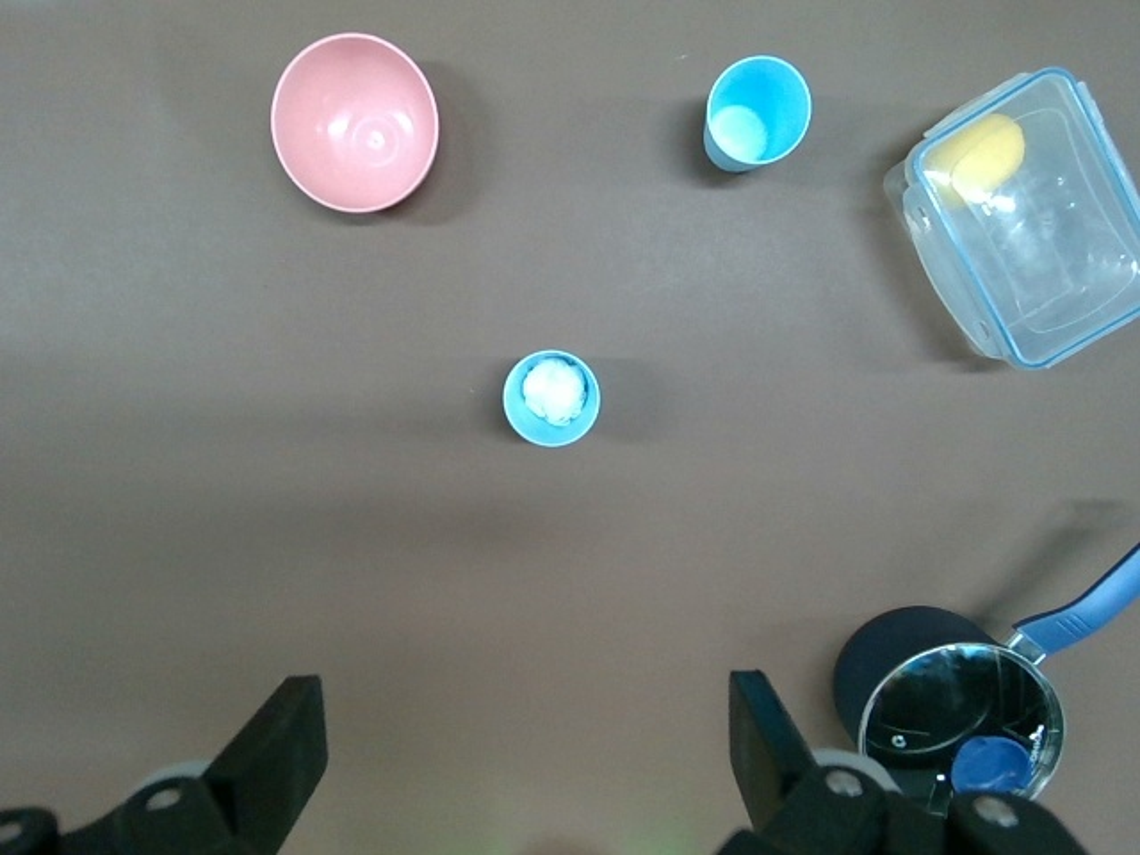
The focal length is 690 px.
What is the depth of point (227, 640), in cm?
67.5
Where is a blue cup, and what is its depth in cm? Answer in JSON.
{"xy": [757, 116], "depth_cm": 57.1}
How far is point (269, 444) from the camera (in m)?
0.64
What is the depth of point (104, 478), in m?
0.65
